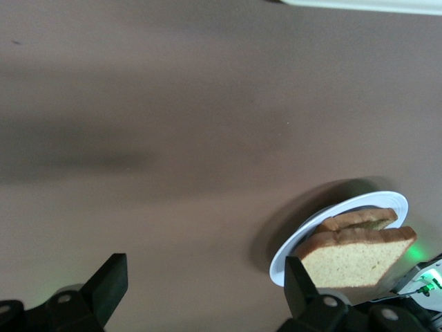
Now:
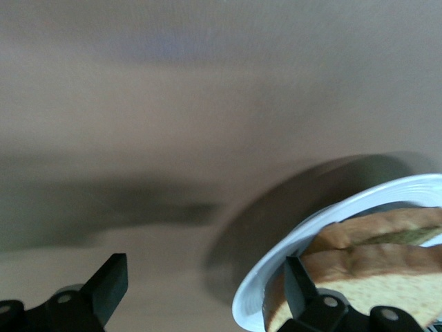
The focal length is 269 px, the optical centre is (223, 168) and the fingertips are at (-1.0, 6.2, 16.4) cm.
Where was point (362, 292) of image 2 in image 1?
[344, 253]
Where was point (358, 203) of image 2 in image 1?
[344, 206]
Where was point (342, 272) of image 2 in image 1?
[333, 242]
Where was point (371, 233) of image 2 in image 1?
[350, 222]
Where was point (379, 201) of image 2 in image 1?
[355, 205]
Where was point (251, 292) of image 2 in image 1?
[281, 258]
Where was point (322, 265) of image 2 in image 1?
[323, 238]
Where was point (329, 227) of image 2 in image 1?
[327, 219]
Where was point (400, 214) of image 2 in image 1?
[367, 212]
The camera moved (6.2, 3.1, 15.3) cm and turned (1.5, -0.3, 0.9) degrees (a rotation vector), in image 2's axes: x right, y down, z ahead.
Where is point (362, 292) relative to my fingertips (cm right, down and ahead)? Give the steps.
Same point in image 1: (344, 253)
Lens distortion: small
Corrected for the turn = (344, 253) rotated by (-1.5, 0.3, -0.9) degrees = (348, 259)
Parallax in y = 259 - 292 = -33 px
Pixels from centre = 259 - 168 = 91 px
Depth = (focal length * move down - pixels from centre * move ahead) / parallax = (269 * 3.1 - 91 * 15.3) / (-33) = (833.9 - 1392.3) / (-33) = -558.4 / (-33) = 16.9 cm
Right of the camera = (x - centre x) * depth / focal length = (362 - 223) * 16.9 / 269 = 8.7 cm
Down from the camera = (y - centre y) * depth / focal length = (292 - 168) * 16.9 / 269 = 7.8 cm
From the fingertips = (right, down, depth) - fingertips = (8.7, 7.8, 16.9) - (-1.0, 6.2, 16.4) = (9.7, 1.6, 0.5) cm
Between the fingers? no
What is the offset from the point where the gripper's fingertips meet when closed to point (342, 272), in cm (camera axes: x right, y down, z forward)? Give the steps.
Same point in image 1: (333, 242)
Lens distortion: small
Corrected for the turn = (333, 242) rotated by (-1.5, 0.3, -0.9) degrees = (337, 248)
Parallax in y = 248 - 272 = -24 px
Pixels from centre = 248 - 168 = 80 px
Depth = (focal length * move down - pixels from centre * move ahead) / parallax = (269 * 3.1 - 80 * 15.3) / (-24) = (833.9 - 1224) / (-24) = -390.1 / (-24) = 16.3 cm
Right of the camera = (x - centre x) * depth / focal length = (342 - 223) * 16.3 / 269 = 7.2 cm
Down from the camera = (y - centre y) * depth / focal length = (272 - 168) * 16.3 / 269 = 6.3 cm
From the fingertips = (right, down, depth) - fingertips = (7.2, 6.3, 16.3) - (-1.0, 6.2, 16.4) = (8.2, 0.1, -0.1) cm
Between the fingers? no
